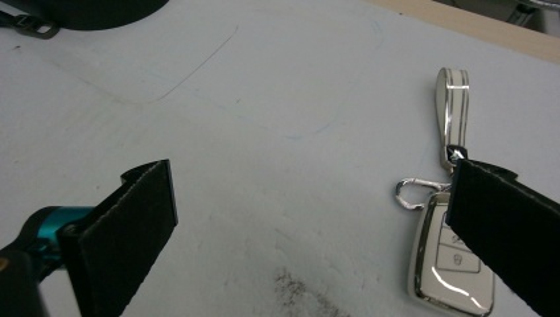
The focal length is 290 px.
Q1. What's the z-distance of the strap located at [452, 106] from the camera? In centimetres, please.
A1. Approximately 21.4 centimetres.

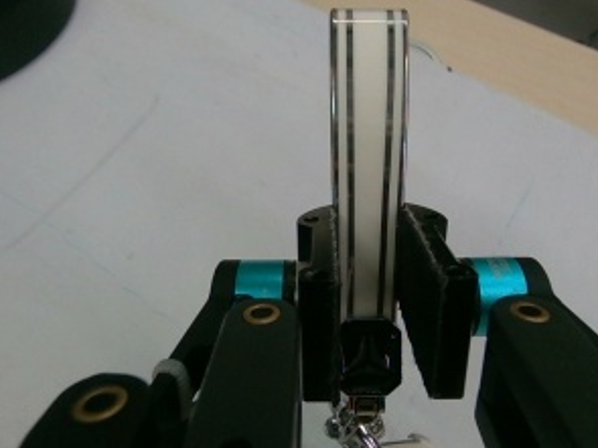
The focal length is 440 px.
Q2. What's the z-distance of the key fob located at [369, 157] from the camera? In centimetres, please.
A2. Approximately 9.2 centimetres.

